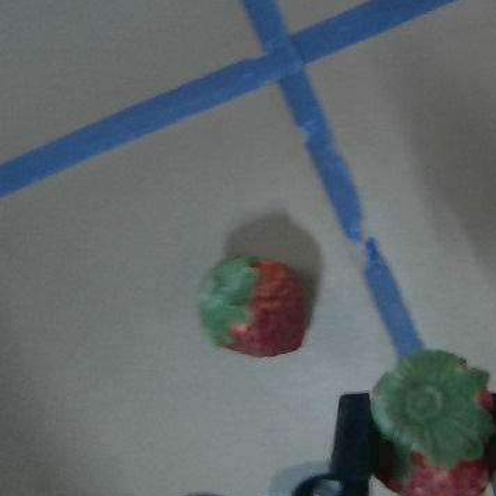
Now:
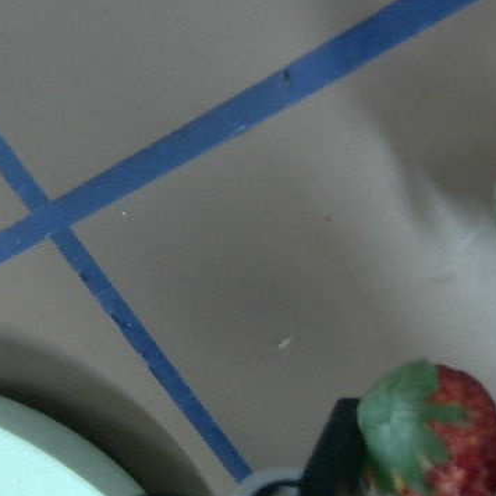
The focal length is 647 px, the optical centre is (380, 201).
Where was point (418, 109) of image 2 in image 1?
[31, 240]
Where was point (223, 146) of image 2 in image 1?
out of view
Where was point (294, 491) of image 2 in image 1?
on the gripper
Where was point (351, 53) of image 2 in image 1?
out of view
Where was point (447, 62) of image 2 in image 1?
[51, 208]
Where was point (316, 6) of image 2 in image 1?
out of view
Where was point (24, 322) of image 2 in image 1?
out of view
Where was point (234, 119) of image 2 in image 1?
out of view
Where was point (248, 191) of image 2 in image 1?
out of view
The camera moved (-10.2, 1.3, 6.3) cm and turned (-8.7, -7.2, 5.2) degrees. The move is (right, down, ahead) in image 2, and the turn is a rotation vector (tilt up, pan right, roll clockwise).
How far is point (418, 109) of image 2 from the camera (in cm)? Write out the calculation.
Match in image 1: (31, 240)
Lens distortion: small
Without the rotation = (31, 240) rotated by (8.7, 7.2, -5.2) degrees = (130, 168)
Parallax in x = 130 - 418 = -288 px
Pixels from centre = 130 - 380 = -250 px
Depth = (focal length * move right - pixels from centre * move ahead) / parallax = (647 * (-10.2) - (-250) * 6.3) / (-288) = (-6599.4 - (-1575)) / (-288) = -5024.4 / (-288) = 17.4 cm
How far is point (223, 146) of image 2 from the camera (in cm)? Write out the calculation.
Match in image 1: out of view, so can't triangulate
Depth by eye ≈ 19.2 cm
